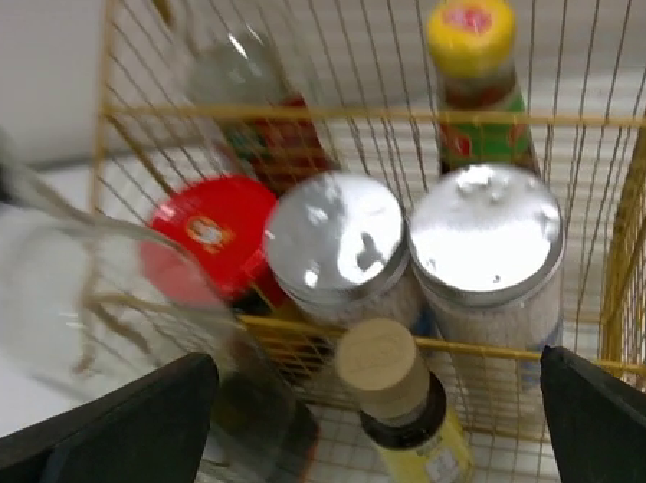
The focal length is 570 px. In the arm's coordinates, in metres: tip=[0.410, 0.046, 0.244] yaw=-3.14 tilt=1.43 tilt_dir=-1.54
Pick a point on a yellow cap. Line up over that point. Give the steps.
Yellow cap: pixel (472, 25)
Where the gripper would land: (432, 463)
Gap right in the picture: about 0.035 m
Gap up in the picture: about 0.124 m
Picture right, in the arm's axes = (cos(yaw), sin(yaw)) = (cos(-3.14), sin(-3.14)) = (-1.000, -0.002)
Picture up, in the arm's axes = (-sin(yaw), cos(yaw)) = (0.002, -1.000)
Move = gap right * picture right + gap up * picture up = 0.035 * (-1.000, -0.002) + 0.124 * (0.002, -1.000) = (-0.035, -0.124) m
Goal = tip + move = (0.410, 0.046) + (-0.035, -0.124) = (0.375, -0.078) m
Distance to move = sqrt((-0.035)^2 + (-0.124)^2) = 0.129 m
Lined up to begin with (within 0.02 m)? 0.129 >= 0.02, so no
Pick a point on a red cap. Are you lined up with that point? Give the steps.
Red cap: pixel (216, 219)
Where the gripper would land: (432, 463)
Gap right in the picture: about -0.085 m
Gap up in the picture: about 0.096 m
Picture right, in the arm's axes = (cos(yaw), sin(yaw)) = (cos(-3.14), sin(-3.14)) = (-1.000, -0.002)
Picture up, in the arm's axes = (-sin(yaw), cos(yaw)) = (0.002, -1.000)
Move = gap right * picture right + gap up * picture up = -0.085 * (-1.000, -0.002) + 0.096 * (0.002, -1.000) = (0.085, -0.096) m
Goal = tip + move = (0.410, 0.046) + (0.085, -0.096) = (0.495, -0.050) m
Distance to move = sqrt(0.085^2 + (-0.096)^2) = 0.128 m
Lined up (within 0.02 m)? 0.128 >= 0.02, so no
